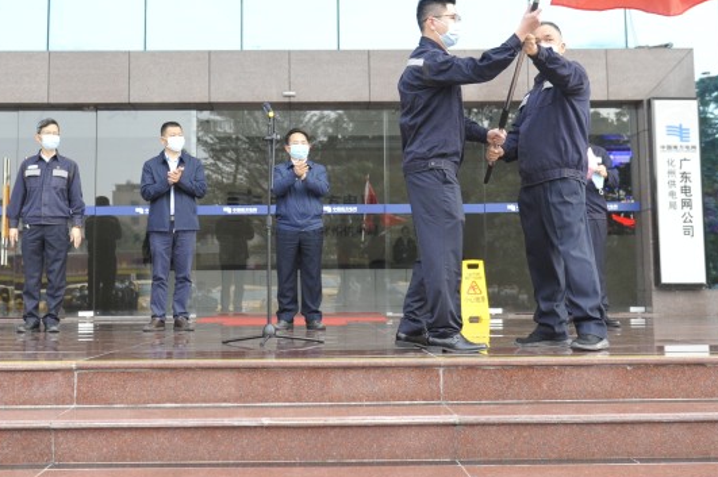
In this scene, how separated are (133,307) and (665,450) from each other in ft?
34.0

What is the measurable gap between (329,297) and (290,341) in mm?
6856

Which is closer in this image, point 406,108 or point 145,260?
point 406,108

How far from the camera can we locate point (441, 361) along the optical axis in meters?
4.97

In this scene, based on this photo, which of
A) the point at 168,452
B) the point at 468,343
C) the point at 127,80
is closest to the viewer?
the point at 168,452

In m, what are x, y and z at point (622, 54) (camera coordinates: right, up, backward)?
(3.78, 2.65, -13.95)

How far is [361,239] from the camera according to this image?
14.0m

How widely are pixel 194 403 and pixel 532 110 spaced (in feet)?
8.94

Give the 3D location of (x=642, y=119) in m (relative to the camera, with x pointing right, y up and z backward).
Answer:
(4.09, 1.73, -14.11)

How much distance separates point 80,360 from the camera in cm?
528

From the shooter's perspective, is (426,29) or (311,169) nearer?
(426,29)

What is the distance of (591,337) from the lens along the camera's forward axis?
5.69m

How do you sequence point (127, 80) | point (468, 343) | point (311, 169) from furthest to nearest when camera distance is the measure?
1. point (127, 80)
2. point (311, 169)
3. point (468, 343)

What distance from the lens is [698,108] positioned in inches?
555

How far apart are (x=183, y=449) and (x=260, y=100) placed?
982cm

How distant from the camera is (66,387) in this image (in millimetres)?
4849

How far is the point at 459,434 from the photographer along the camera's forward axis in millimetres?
4476

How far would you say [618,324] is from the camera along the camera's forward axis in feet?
31.9

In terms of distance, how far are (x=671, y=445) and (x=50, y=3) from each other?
1196 cm

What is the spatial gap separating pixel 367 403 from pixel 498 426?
0.69 m

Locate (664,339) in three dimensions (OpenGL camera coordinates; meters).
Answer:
(2.21, -0.72, -7.22)

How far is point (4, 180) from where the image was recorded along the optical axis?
1365cm

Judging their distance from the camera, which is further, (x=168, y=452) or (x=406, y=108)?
(x=406, y=108)
